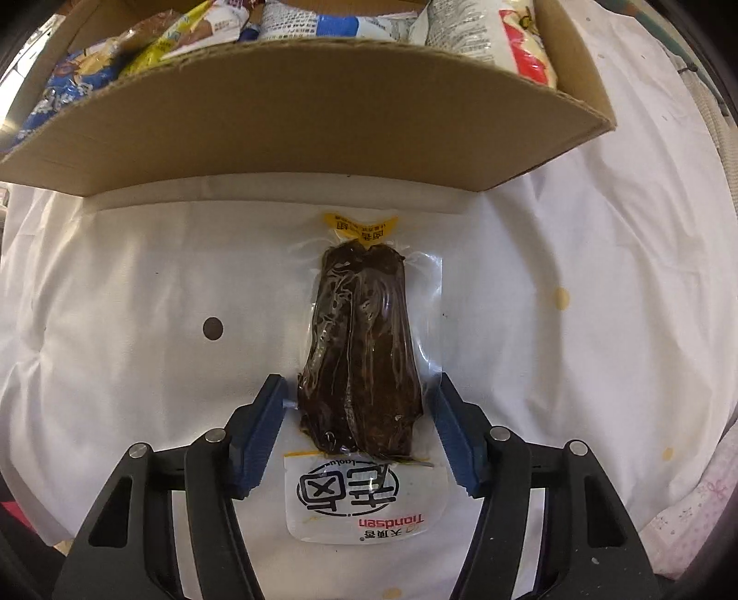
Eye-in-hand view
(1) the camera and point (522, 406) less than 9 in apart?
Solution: yes
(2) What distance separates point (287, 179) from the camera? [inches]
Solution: 4.8 in, roughly.
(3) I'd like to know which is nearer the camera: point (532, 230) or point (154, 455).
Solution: Point (154, 455) is closer.
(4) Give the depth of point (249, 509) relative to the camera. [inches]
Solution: Around 4.0 in.
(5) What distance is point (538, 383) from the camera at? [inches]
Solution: Somewhere near 4.4 in.
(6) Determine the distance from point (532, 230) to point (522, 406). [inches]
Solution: I get 3.4 in.
